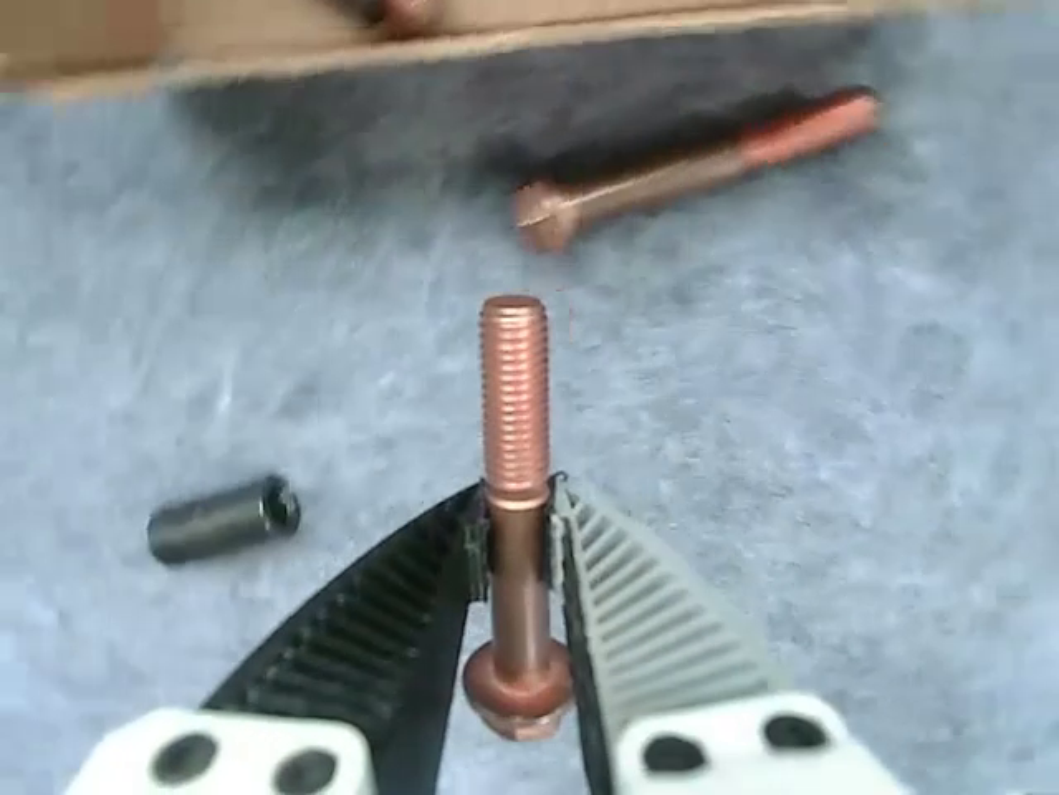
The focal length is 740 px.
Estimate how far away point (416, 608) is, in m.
0.102
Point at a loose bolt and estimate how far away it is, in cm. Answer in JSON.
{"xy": [695, 161], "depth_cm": 16.2}
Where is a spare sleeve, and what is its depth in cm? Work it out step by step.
Pixel: (224, 517)
Endpoints: (213, 492), (231, 550)
Size in pixels = sqrt((231 - 213)**2 + (550 - 492)**2) = 61 px
Actual size ~ 1.6 cm
Distance from the camera = focal length * actual size / size in pixels = 740 * 1.6 / 61 = 19.4 cm
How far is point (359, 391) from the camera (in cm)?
18.8
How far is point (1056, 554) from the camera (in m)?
0.202
